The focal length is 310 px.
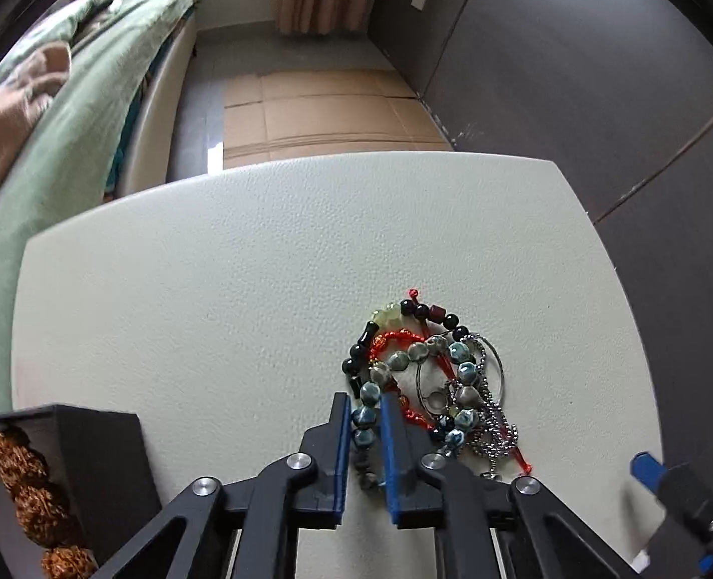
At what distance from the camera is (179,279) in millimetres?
134

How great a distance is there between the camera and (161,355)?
11.8cm

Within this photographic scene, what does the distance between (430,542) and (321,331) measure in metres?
0.11

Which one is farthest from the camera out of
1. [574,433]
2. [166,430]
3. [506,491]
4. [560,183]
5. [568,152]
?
[568,152]

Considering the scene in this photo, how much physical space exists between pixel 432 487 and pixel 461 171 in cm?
19.4

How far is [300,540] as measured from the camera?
0.320ft

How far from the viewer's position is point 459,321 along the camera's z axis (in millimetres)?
151

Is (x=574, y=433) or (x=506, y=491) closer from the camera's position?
(x=506, y=491)

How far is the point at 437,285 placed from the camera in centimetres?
15.6

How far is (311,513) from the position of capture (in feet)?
0.19

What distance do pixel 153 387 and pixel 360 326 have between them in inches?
3.99

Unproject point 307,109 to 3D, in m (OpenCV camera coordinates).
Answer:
(-0.158, -0.579, 0.859)

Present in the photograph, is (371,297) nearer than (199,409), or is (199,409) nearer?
(199,409)

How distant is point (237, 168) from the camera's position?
0.543 ft

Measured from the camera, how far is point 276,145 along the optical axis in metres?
0.77

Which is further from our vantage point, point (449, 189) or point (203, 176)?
point (449, 189)

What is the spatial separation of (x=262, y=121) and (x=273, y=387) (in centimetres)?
91.8

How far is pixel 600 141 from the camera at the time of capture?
41.6 cm

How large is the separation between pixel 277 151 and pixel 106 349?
30.46 inches

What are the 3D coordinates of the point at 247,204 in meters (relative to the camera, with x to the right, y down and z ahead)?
(-0.059, -0.047, 0.156)

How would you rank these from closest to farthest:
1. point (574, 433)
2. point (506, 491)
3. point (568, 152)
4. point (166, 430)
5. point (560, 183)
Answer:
point (506, 491) → point (166, 430) → point (574, 433) → point (560, 183) → point (568, 152)

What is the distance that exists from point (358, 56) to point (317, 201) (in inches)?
53.14

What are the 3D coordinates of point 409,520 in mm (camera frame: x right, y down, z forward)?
(13, 55, 58)
